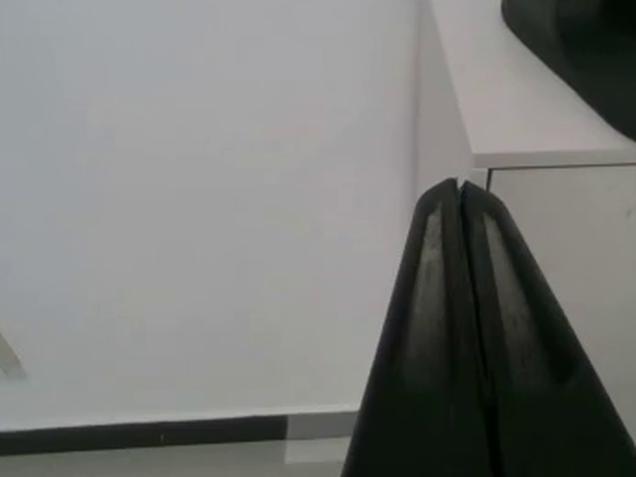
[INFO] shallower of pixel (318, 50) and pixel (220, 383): pixel (318, 50)
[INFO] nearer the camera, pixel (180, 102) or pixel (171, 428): pixel (180, 102)
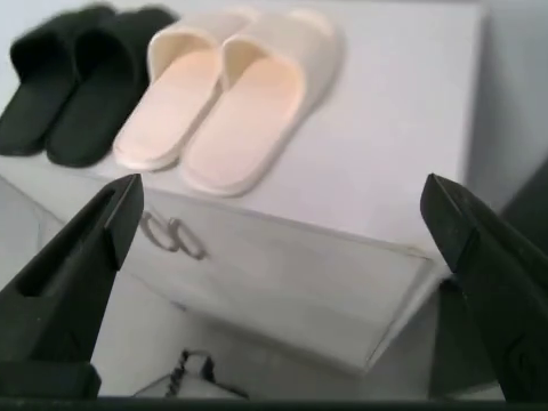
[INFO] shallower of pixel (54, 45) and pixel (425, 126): pixel (425, 126)
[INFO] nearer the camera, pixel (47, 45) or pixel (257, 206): pixel (257, 206)
